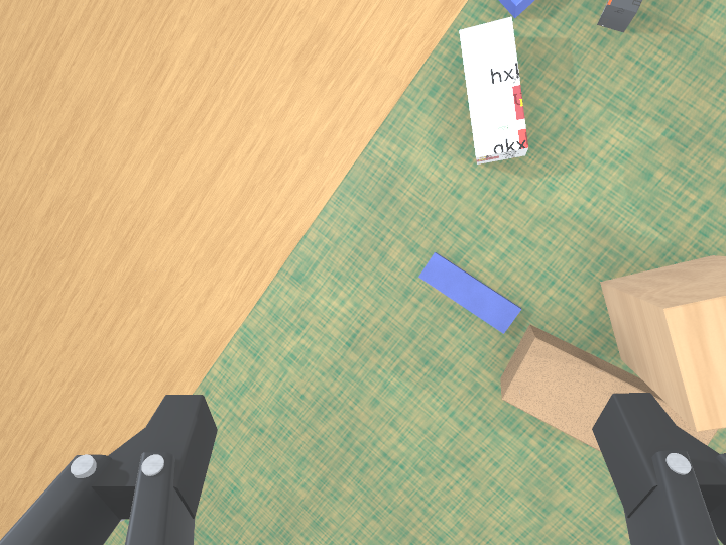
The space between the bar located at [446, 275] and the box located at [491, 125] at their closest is 0.08 m.
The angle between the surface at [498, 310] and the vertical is 90°.
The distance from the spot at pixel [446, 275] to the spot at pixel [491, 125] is 0.13 m.
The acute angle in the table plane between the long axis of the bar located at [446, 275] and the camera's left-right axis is 33°.
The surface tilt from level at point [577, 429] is 0°.
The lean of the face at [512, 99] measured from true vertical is 90°.
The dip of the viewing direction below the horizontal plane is 74°.
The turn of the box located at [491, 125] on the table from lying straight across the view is 82°.
